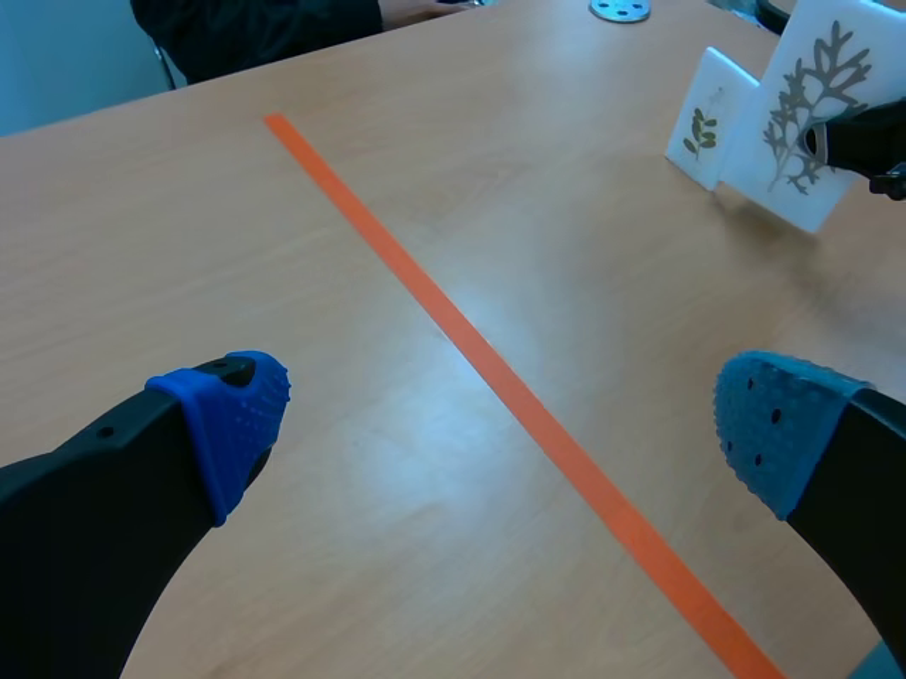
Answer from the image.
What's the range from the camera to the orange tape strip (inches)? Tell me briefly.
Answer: Around 10.7 inches.
